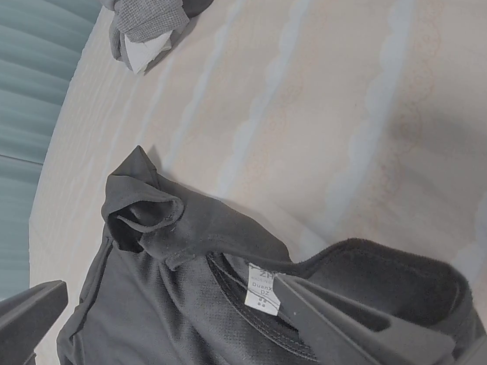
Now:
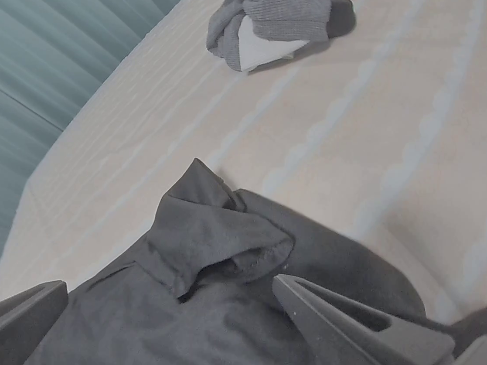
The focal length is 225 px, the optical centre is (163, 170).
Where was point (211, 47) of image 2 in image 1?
[117, 57]
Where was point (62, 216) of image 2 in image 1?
[57, 241]
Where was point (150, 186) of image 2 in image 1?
[100, 196]
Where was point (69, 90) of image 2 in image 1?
[38, 125]
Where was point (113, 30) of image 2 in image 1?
[55, 56]
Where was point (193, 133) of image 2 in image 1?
[118, 141]
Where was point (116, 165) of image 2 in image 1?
[80, 185]
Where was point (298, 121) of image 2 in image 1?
[175, 108]
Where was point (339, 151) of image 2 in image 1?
[202, 125]
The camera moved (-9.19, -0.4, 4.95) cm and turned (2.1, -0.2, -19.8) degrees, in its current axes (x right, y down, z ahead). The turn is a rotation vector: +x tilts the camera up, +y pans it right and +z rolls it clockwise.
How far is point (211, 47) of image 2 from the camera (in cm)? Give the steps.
Same point in image 1: (117, 57)
Lens distortion: too large to triangulate
Estimated depth ≈ 35.6 cm
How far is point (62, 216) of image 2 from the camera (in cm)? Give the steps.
Same point in image 1: (57, 241)
Lens distortion: too large to triangulate
Estimated depth ≈ 49.0 cm
